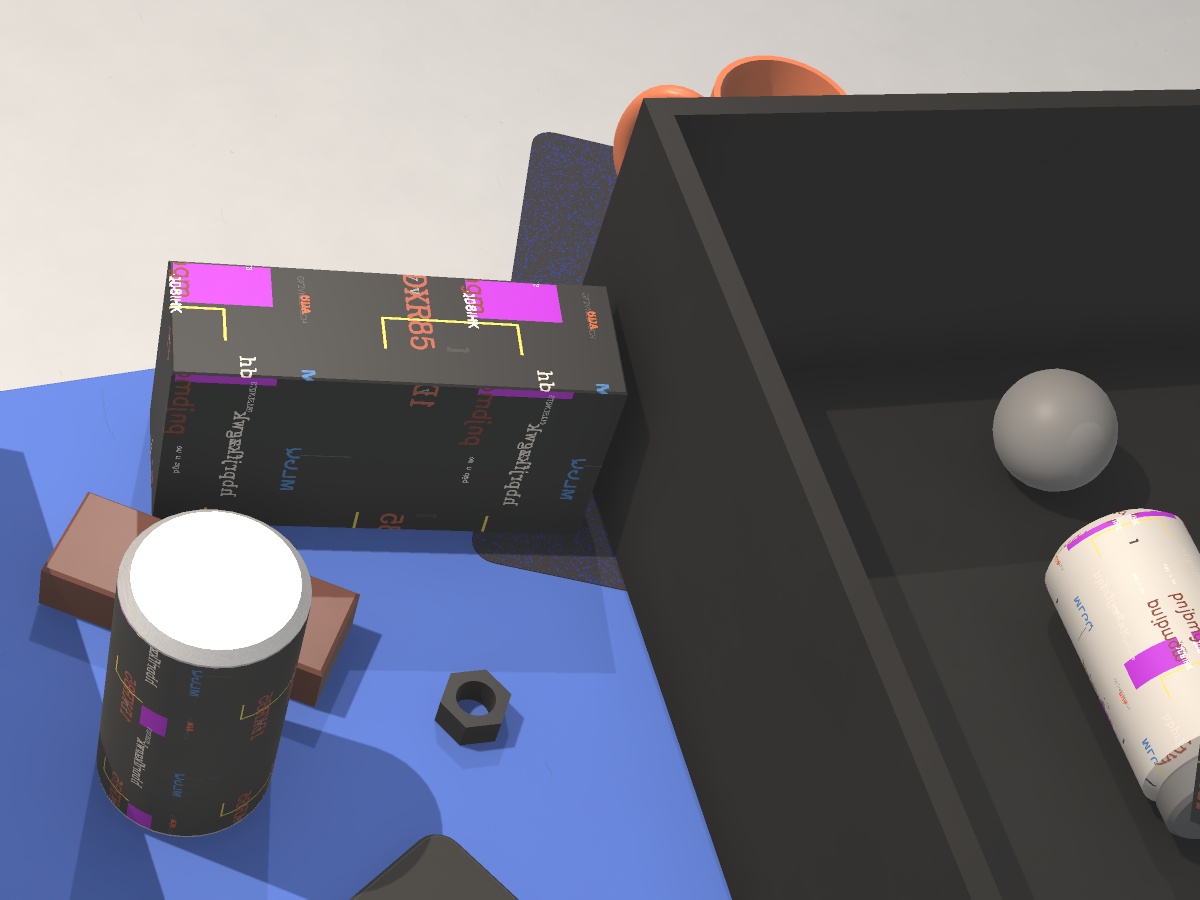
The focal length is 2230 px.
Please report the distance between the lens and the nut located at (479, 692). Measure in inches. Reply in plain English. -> Estimated at 35.2 inches.
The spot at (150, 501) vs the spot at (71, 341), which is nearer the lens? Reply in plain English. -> The closer one is the spot at (150, 501).
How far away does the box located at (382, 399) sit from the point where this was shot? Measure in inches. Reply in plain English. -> Roughly 34.5 inches.
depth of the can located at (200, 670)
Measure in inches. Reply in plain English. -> Maybe 29.2 inches.
